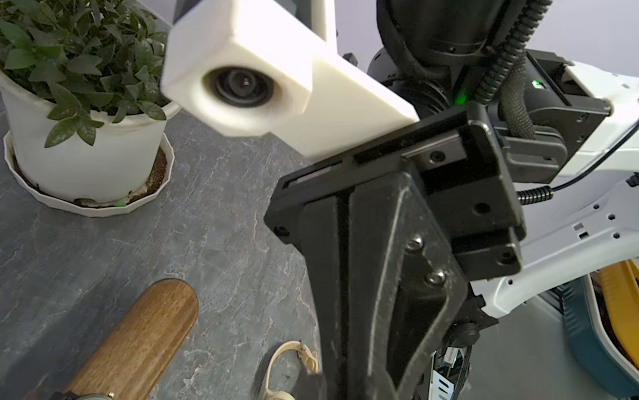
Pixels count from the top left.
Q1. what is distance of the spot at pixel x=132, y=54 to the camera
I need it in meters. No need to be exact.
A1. 0.32

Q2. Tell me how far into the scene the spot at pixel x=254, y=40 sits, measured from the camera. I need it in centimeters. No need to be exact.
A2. 7

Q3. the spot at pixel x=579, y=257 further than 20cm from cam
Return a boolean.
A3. True

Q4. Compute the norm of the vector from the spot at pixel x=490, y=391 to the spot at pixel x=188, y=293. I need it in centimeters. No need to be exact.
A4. 48

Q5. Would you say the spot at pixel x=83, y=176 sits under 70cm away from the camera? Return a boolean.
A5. True

